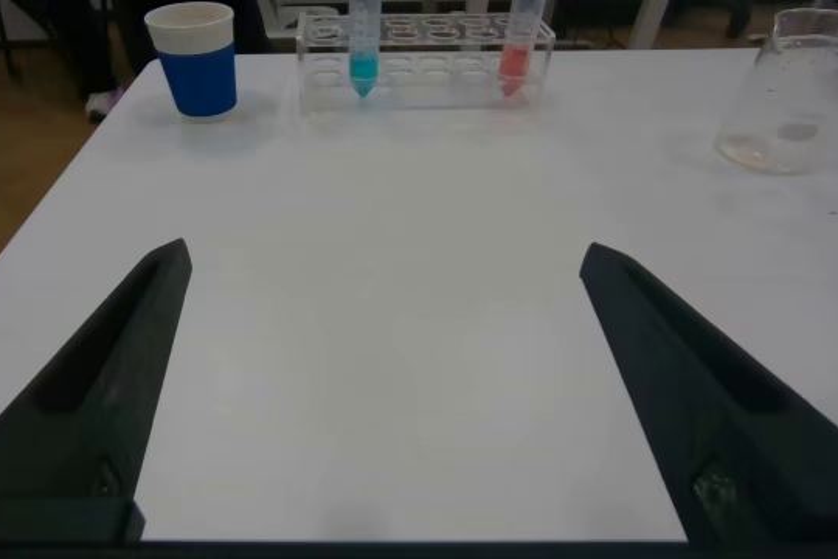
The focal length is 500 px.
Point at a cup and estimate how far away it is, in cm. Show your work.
Pixel: (191, 30)
Edges: (162, 62), (233, 60)
Apparent size = √((233 - 162)² + (62 - 60)²) = 71 px
Physical size ≈ 6.2 cm
Distance from the camera = focal length · physical size / apparent size = 500 · 6.2 / 71 = 43.7 cm
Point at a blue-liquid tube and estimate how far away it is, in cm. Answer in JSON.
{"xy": [367, 41], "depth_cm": 45.5}
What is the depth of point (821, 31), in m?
0.365
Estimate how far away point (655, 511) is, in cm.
21.9
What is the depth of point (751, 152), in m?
0.407
